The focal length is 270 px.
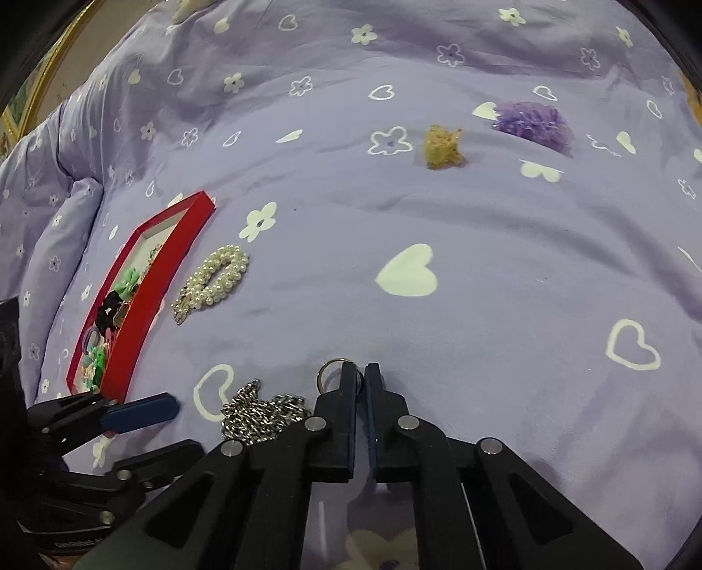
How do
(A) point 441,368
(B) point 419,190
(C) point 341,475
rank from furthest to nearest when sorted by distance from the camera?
(B) point 419,190, (A) point 441,368, (C) point 341,475

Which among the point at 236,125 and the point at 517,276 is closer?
the point at 517,276

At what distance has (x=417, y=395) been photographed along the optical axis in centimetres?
11.5

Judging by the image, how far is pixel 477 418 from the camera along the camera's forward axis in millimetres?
100

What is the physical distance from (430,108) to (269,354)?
311mm

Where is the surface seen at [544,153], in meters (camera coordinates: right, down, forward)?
(0.159, -0.124, 0.161)

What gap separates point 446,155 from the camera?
191 millimetres

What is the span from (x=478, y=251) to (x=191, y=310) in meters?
0.217

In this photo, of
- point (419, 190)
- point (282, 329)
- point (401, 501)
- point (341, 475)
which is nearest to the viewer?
point (341, 475)

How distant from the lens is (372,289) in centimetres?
15.6

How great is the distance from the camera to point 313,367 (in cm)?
14.0

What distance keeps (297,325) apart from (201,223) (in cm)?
21.2

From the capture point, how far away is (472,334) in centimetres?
12.2

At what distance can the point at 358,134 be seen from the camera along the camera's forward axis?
250mm

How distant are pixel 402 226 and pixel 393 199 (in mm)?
29

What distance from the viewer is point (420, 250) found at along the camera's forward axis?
0.158 metres

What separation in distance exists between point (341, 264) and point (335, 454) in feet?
0.405

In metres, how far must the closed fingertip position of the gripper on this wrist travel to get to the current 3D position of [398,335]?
0.028

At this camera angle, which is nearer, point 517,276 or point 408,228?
point 517,276

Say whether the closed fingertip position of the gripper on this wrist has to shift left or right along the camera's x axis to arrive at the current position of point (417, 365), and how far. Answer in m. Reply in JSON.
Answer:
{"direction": "right", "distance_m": 0.028}

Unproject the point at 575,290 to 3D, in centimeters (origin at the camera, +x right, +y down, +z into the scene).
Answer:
(12.1, -0.6, 11.3)

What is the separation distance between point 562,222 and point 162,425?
30.1 cm

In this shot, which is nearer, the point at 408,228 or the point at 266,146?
the point at 408,228

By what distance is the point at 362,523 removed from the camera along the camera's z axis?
0.276 feet

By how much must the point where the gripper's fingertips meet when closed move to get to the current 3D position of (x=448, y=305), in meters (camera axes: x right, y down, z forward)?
(0.046, -0.034, 0.005)

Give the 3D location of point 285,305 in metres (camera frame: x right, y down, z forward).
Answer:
(-0.045, 0.003, 0.168)

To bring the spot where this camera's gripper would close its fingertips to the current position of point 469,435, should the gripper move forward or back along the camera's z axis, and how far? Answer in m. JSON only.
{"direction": "back", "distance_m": 0.033}
